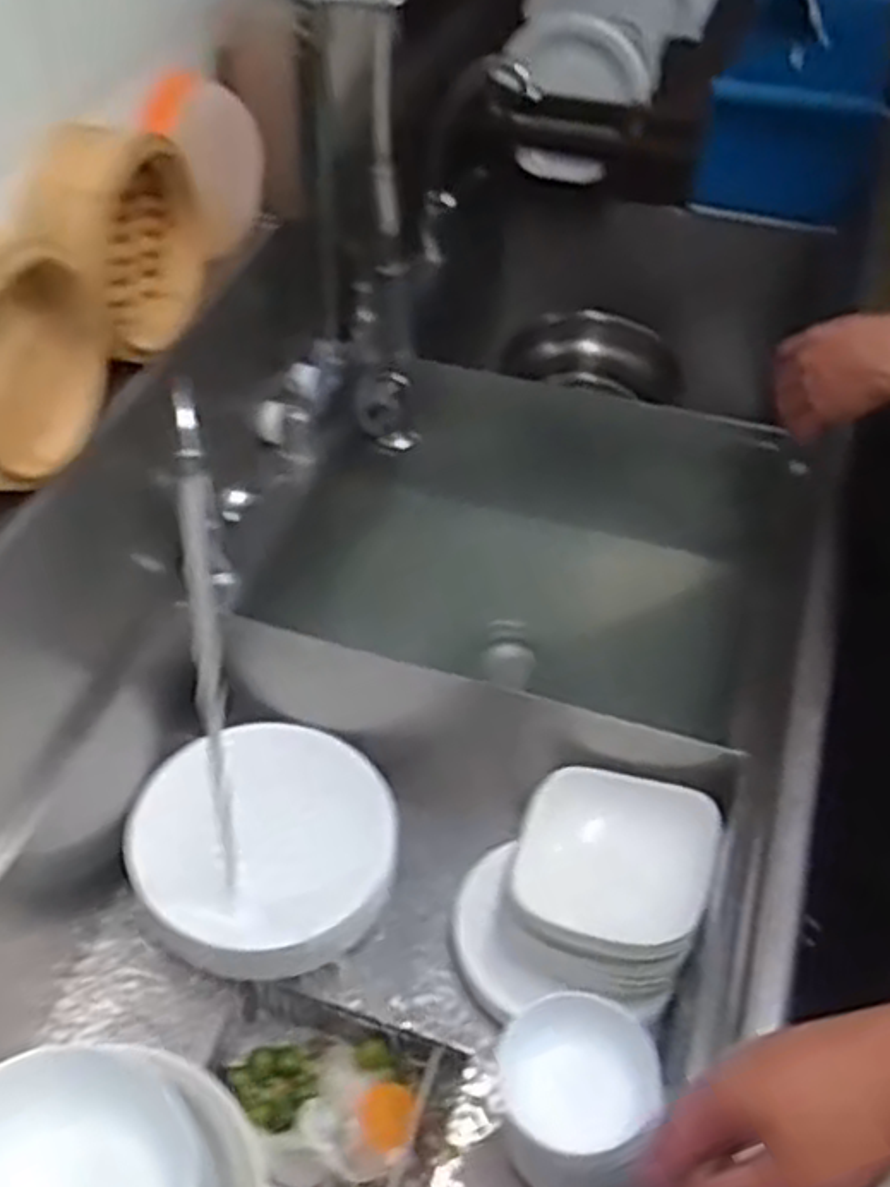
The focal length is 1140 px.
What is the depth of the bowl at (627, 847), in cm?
92.0
